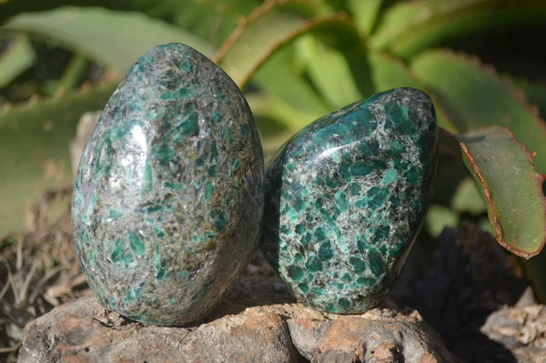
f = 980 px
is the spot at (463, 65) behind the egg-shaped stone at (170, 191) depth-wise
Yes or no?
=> Yes
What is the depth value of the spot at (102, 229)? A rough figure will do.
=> 34 centimetres.
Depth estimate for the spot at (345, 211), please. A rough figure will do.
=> Roughly 36 centimetres.
